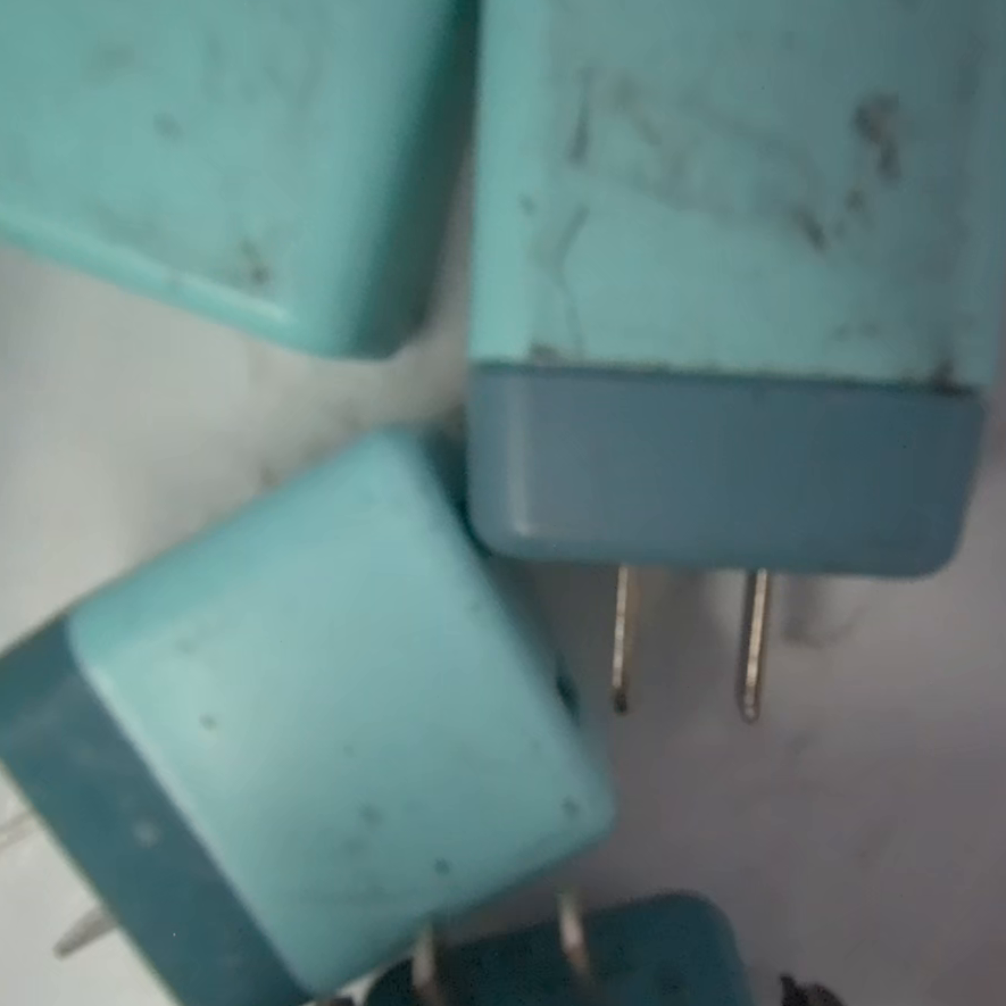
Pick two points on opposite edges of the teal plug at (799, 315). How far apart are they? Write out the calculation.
Actual size ≈ 4.0 cm
Edges: (472, 304), (1001, 323)
Size in pixels = √((1001 - 472)² + (323 - 304)²) = 529 px
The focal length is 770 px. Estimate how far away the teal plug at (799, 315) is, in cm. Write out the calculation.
Distance = focal length × actual size / size in pixels = 770 × 4.0 / 529 = 5.8 cm
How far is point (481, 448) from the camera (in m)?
0.06
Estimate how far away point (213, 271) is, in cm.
6.1
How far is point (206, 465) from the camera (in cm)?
8.4
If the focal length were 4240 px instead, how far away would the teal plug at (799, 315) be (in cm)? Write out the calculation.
Distance = focal length × actual size / size in pixels = 4240 × 4.0 / 529 = 32.1 cm
